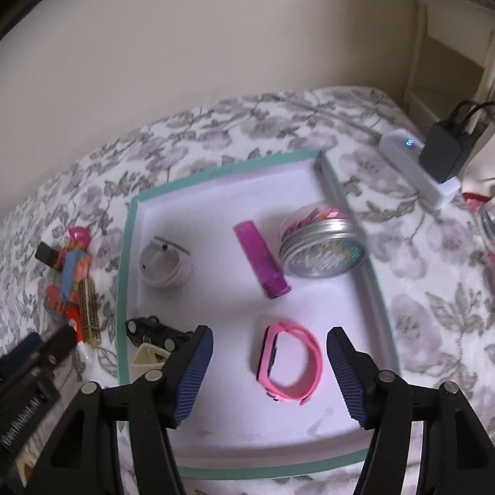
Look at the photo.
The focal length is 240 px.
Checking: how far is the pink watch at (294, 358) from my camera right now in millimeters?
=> The camera is 180 mm from the pink watch at (294, 358).
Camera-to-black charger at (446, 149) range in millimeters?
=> Somewhere near 158 mm.
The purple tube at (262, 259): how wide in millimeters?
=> Close to 22 mm.
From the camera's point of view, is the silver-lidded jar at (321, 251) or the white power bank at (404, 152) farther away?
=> My answer is the white power bank.
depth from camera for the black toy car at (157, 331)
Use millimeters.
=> 175 mm, roughly.
